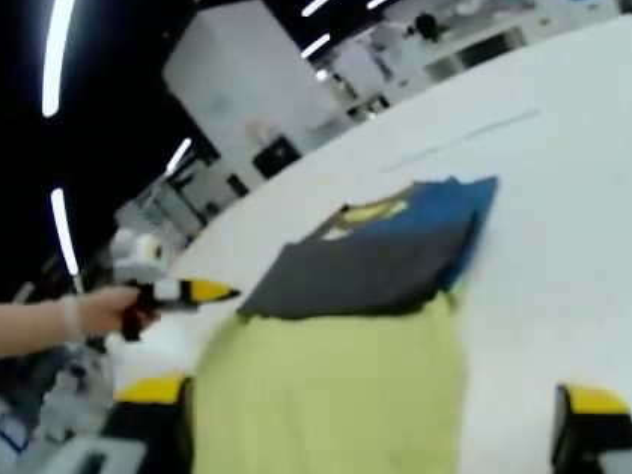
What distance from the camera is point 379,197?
1.461 ft

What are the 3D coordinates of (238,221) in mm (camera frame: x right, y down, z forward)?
(-300, -57, 1192)

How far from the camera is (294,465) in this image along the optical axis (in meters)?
0.17

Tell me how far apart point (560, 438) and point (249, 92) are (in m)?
3.22

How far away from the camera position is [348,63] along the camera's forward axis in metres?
2.30

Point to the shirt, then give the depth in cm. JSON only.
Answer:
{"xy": [376, 262], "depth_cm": 29.3}

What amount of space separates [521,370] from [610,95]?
14.49 inches

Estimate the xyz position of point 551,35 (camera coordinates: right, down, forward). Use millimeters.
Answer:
(1486, -1373, 1329)

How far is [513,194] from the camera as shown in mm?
242

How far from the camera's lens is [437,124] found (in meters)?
0.56

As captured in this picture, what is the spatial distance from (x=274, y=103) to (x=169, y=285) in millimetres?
2833

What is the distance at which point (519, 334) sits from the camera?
0.14 metres

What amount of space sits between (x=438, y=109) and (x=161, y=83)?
4.00 m

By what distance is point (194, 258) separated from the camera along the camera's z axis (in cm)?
126.8

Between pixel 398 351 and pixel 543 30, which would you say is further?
pixel 543 30

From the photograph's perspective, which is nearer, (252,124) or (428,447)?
(428,447)

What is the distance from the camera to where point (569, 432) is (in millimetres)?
57
